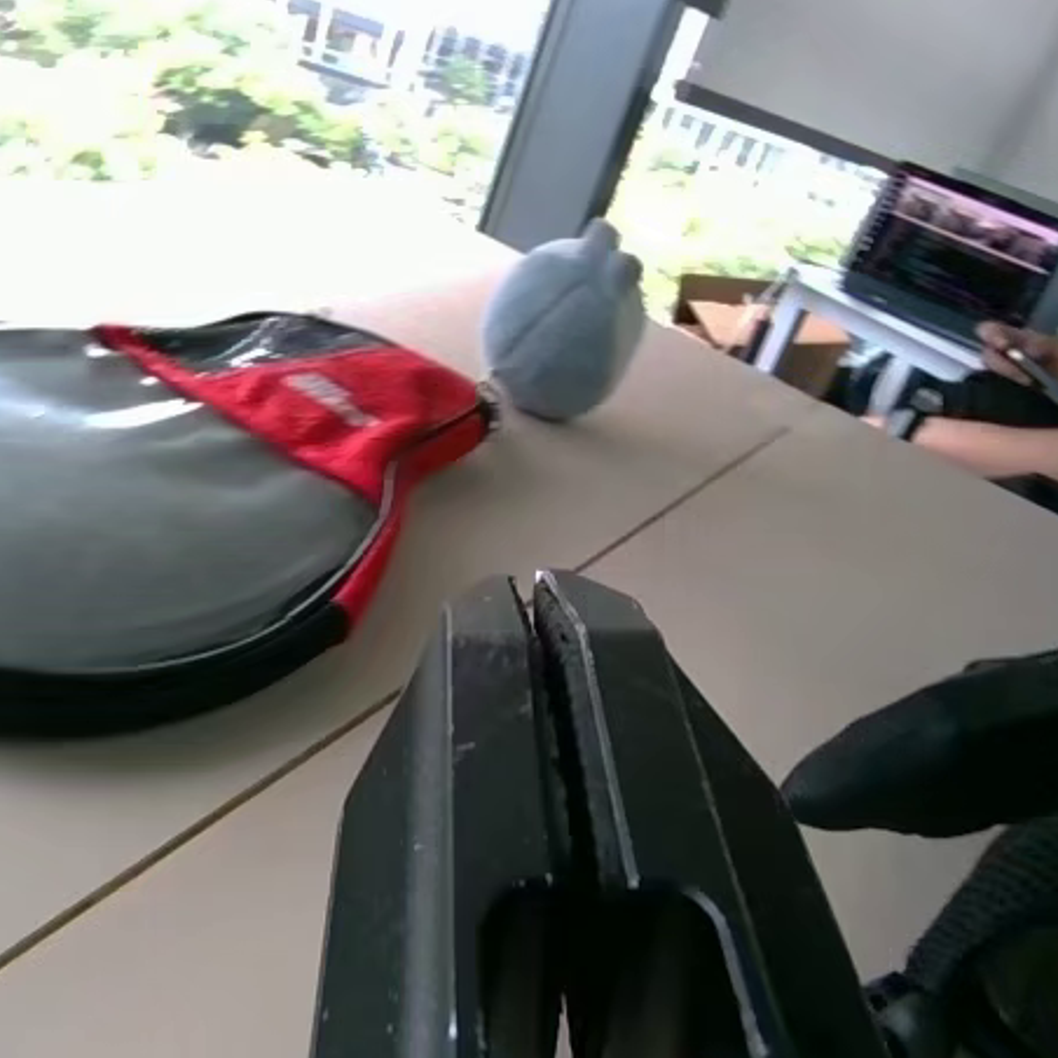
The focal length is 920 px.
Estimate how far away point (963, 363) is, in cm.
97.5
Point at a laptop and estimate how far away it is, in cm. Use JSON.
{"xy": [949, 256], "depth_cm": 108.4}
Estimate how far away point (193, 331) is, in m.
0.335
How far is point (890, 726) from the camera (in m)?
0.158
